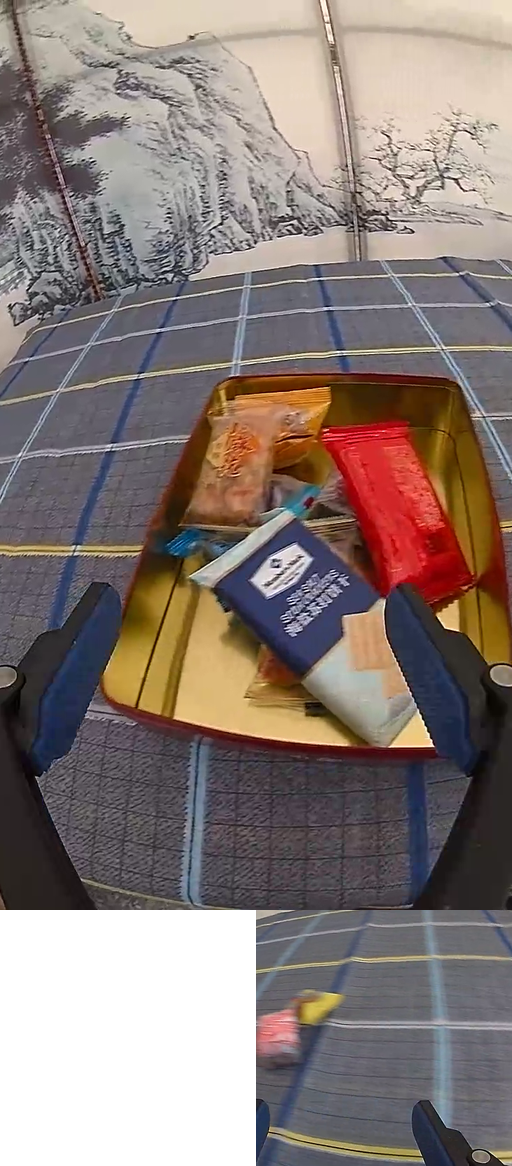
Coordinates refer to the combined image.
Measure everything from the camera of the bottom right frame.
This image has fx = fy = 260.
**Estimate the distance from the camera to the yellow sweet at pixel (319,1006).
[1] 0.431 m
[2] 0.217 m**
2

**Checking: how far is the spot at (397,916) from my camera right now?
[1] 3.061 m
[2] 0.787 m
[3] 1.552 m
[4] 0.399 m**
4

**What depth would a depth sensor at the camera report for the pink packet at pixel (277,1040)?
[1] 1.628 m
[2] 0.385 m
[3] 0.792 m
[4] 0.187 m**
4

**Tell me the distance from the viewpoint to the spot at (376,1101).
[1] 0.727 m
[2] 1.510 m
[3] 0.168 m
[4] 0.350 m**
3

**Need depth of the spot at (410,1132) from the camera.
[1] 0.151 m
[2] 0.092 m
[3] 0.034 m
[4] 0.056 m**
1

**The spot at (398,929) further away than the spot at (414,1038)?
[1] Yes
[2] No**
1

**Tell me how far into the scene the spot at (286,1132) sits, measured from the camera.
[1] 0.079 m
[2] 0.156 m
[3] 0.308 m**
2

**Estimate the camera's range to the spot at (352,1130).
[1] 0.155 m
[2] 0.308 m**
1

